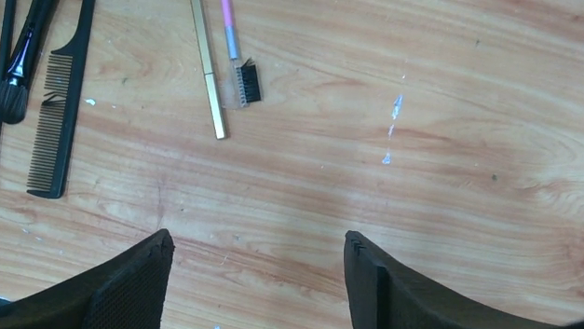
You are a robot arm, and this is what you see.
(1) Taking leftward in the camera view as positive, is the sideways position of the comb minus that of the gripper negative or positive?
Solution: positive
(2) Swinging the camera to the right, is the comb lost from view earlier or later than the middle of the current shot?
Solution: earlier
